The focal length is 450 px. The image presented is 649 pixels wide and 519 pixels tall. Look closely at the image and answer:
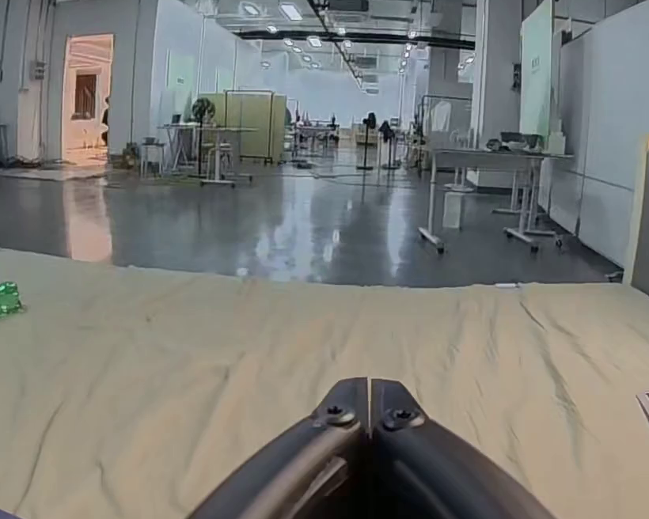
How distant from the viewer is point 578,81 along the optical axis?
10.270 feet

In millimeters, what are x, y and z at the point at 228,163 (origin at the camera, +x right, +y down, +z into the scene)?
(-1340, -1292, 6013)

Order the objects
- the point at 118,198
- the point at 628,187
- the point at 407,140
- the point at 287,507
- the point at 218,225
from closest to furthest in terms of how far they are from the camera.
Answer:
1. the point at 287,507
2. the point at 628,187
3. the point at 218,225
4. the point at 118,198
5. the point at 407,140

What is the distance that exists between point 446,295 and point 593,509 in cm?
63.1

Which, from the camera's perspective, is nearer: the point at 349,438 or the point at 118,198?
the point at 349,438

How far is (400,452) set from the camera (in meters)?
0.08

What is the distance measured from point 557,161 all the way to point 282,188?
322.2 cm

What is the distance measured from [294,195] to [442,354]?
4.49 metres

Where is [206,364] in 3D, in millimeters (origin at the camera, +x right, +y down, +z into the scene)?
(-180, 161, 665)

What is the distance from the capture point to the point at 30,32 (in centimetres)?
575.5

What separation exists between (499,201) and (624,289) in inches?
174.90

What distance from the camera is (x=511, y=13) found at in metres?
4.92

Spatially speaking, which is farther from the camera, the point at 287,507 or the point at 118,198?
the point at 118,198

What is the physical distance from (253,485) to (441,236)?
3.53 m

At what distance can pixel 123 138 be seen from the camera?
6.62m

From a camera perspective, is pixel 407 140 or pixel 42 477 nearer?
pixel 42 477

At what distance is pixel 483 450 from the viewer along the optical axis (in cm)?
47.9

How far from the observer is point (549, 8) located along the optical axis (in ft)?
10.18

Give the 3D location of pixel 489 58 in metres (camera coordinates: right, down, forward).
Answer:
(2.134, -2.586, 5.160)

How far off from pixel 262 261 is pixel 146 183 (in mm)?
3307

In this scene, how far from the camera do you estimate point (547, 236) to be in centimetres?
351.3

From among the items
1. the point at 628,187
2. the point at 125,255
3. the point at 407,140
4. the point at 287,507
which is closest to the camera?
the point at 287,507

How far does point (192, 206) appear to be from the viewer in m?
4.41
